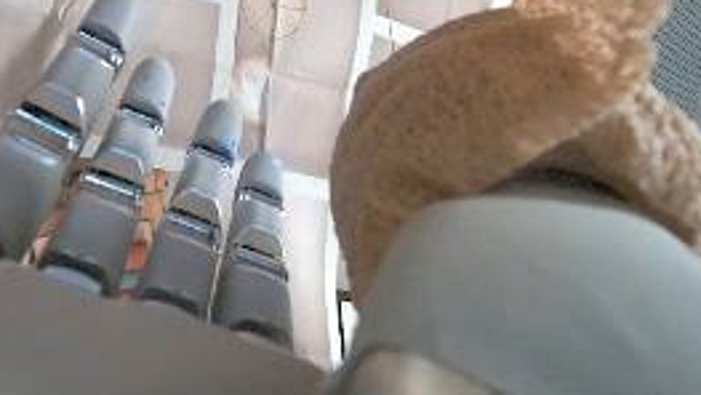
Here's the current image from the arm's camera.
Checking: how far is the surface at (318, 193) from my camera right now (centimeters)? 56.4
How distant is the surface at (6, 166) from the surface at (59, 30) (centimeters)? 40.6
Which is further off, the surface at (6, 166) or the surface at (59, 30)? surface at (59, 30)
How far off is the surface at (345, 105) from whoever took this picture (centimeters)? 58.0
